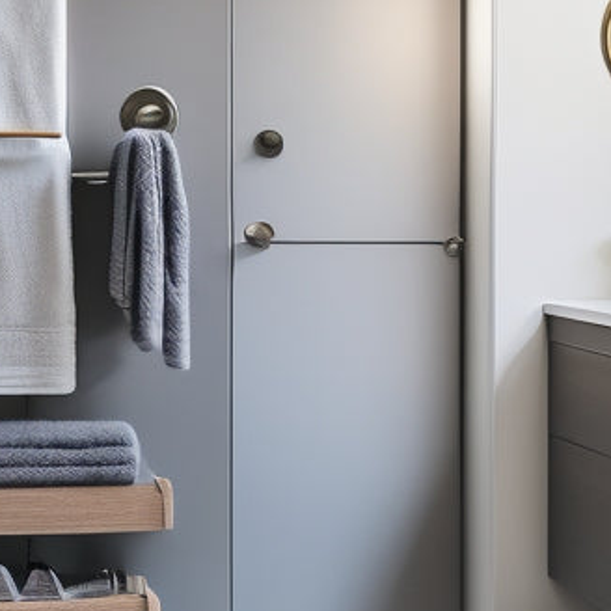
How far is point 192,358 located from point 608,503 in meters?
0.95

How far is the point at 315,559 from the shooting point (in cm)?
376

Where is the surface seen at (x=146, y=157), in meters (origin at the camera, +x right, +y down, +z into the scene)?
(-0.31, -0.29, 3.48)

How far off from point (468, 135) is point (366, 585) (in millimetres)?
982

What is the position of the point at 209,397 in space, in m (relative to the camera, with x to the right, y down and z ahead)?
(-0.20, 0.19, 3.73)

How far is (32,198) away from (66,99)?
23 cm

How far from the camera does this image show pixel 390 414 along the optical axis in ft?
12.3

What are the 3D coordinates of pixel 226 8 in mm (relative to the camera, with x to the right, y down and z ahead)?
(-167, -625, 3680)

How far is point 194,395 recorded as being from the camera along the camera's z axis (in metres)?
3.73

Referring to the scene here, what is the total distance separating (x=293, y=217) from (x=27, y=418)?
2.27 feet

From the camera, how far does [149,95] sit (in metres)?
3.68

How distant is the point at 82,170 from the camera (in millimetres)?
3695

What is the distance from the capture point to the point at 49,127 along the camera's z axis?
11.5 feet

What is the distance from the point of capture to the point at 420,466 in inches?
148

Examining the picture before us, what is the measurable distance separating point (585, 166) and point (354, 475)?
0.82 meters

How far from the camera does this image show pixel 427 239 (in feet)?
12.3

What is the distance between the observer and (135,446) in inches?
141

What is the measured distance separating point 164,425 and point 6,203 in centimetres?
58
